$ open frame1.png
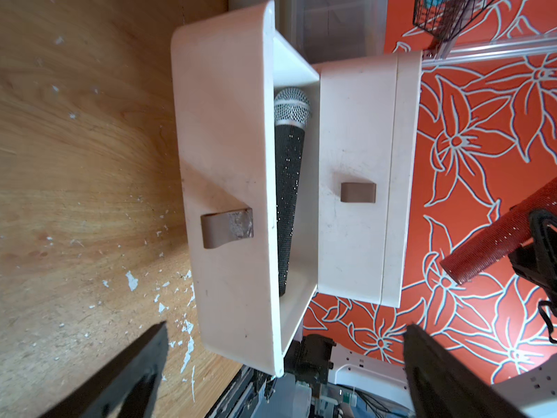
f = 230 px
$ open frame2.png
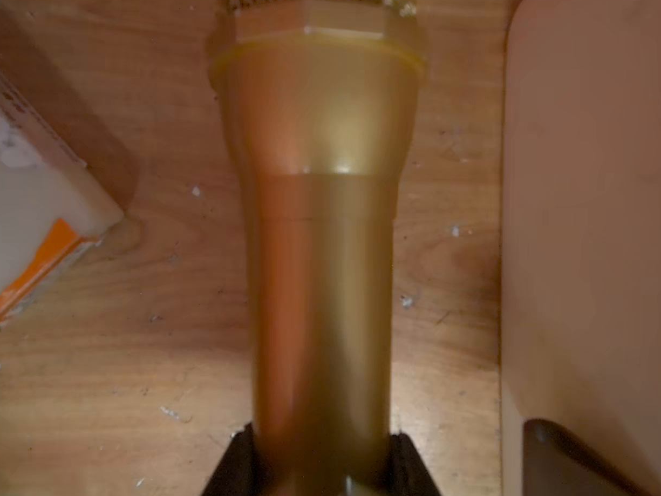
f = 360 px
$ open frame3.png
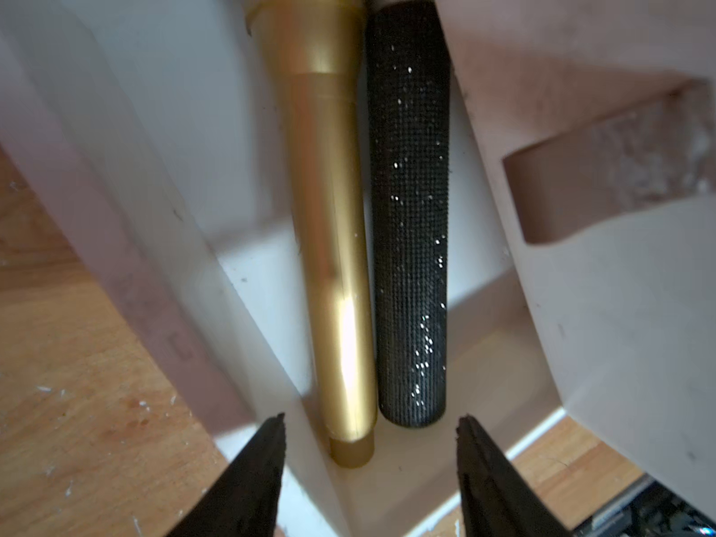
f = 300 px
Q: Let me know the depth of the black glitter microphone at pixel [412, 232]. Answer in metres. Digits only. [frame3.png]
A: 0.145
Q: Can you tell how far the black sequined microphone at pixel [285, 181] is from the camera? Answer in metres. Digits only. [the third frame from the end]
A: 0.272
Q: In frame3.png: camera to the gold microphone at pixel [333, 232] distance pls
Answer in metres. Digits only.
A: 0.134
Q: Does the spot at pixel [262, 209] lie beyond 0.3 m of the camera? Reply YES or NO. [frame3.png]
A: NO.
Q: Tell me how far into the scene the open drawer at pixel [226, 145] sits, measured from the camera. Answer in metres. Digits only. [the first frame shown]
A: 0.164
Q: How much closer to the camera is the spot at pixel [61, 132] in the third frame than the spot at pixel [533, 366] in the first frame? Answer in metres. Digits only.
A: 0.573
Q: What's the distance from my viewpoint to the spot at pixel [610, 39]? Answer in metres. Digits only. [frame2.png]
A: 0.084
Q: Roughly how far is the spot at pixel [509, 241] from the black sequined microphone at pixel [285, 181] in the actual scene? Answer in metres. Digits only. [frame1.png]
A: 0.326
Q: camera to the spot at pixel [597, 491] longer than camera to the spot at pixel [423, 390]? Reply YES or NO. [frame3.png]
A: YES.
